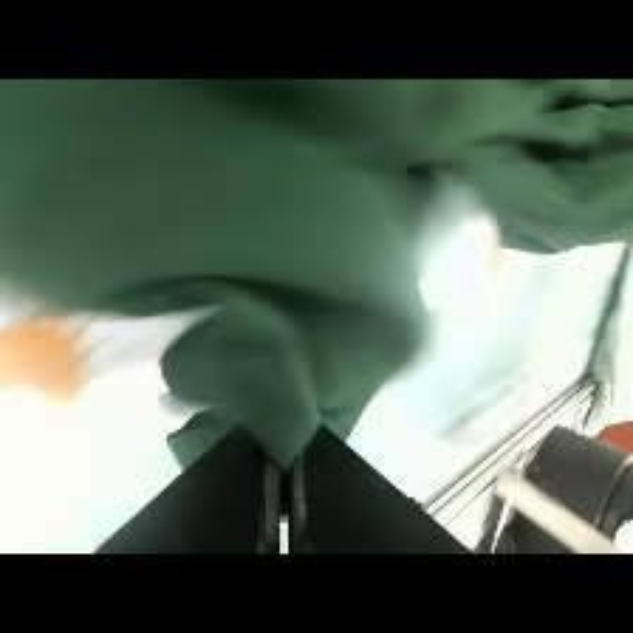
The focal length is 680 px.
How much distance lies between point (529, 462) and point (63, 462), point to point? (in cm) 53.5
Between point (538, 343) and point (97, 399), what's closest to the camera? point (97, 399)
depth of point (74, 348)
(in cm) 20.1
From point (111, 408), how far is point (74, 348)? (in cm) 2.9
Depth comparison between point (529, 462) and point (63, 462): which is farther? point (529, 462)
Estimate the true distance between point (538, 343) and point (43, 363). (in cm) 45.6
